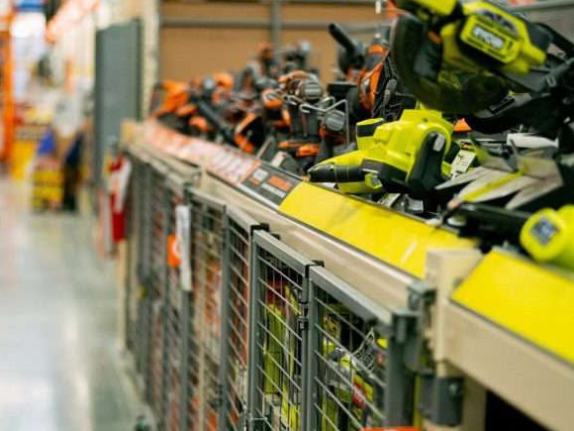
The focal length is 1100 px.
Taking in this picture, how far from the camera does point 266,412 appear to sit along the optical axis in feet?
8.41

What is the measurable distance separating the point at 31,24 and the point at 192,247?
72.7ft

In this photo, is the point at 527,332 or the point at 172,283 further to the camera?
the point at 172,283

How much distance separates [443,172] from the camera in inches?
81.5

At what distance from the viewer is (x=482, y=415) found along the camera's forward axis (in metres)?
1.59

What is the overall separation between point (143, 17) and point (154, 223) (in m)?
2.16

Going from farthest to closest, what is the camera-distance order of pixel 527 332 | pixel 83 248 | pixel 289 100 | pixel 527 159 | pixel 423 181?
pixel 83 248 > pixel 289 100 > pixel 423 181 > pixel 527 159 > pixel 527 332

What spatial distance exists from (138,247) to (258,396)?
2843 mm

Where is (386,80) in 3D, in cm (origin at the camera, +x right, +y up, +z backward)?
(24, 33, -270)

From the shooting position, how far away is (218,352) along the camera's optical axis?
3269 millimetres

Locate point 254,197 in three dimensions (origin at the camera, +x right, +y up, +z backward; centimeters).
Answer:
(-8, 5, -283)

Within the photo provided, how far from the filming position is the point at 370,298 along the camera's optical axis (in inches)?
71.5

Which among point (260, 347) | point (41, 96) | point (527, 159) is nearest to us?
point (527, 159)

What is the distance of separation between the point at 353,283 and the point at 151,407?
3.01 meters

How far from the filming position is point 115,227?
18.8 ft

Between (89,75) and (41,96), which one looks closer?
(89,75)

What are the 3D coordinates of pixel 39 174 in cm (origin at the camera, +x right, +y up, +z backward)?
(-297, 49, -1307)

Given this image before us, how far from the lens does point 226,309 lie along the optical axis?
2922 mm

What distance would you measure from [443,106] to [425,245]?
0.82 ft

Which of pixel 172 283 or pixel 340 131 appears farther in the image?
pixel 172 283

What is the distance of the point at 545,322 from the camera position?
4.23 feet

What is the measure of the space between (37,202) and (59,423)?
8.64 m

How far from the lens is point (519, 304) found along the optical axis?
1362mm
